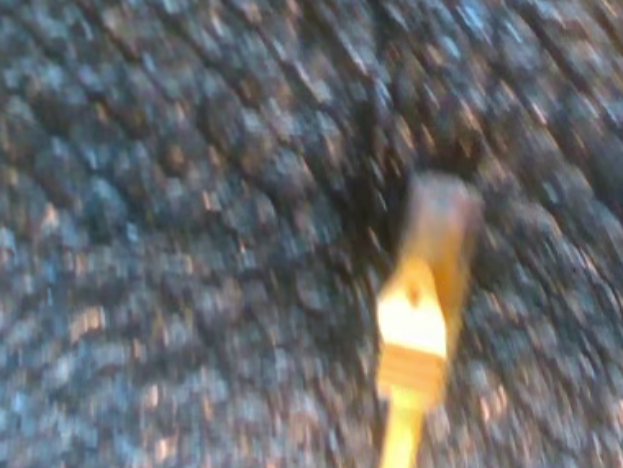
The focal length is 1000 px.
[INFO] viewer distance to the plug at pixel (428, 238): 6.7 inches
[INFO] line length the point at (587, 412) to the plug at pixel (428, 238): 1.9 inches
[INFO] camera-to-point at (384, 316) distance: 6.6 inches
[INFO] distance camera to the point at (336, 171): 6.7 inches
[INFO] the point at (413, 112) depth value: 6.5 inches
